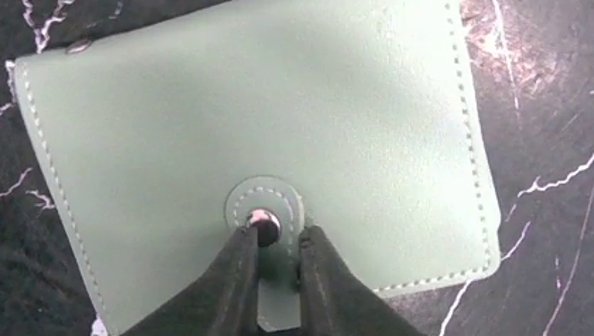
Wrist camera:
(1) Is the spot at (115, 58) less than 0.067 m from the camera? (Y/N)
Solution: N
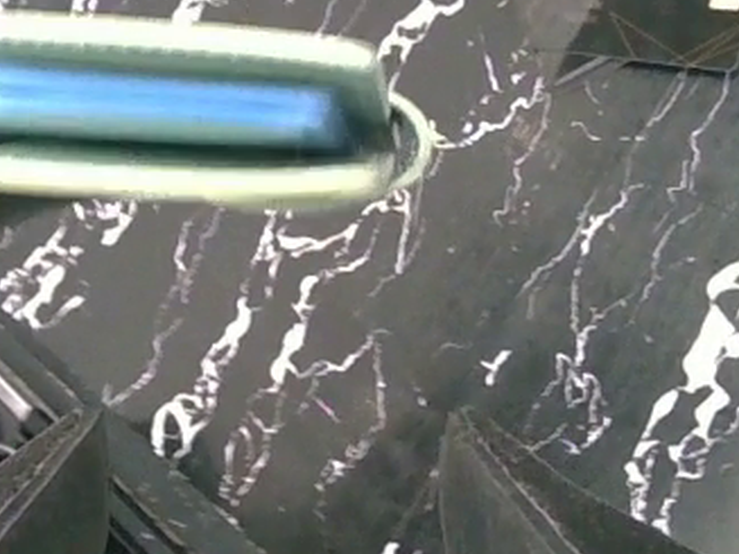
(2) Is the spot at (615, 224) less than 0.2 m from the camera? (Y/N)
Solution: N
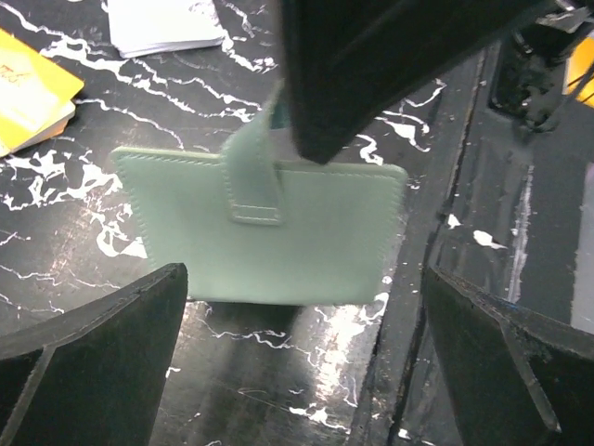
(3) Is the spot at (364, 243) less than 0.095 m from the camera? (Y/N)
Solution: N
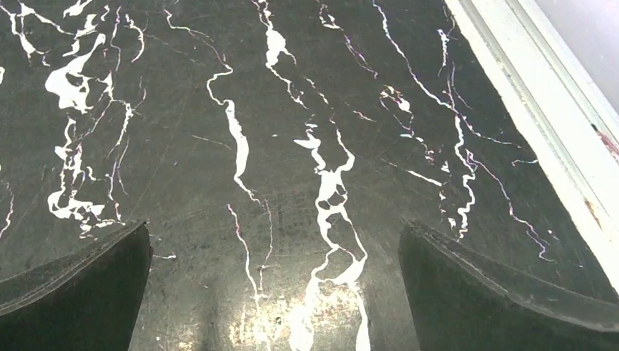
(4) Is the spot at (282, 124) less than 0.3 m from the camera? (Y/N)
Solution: Y
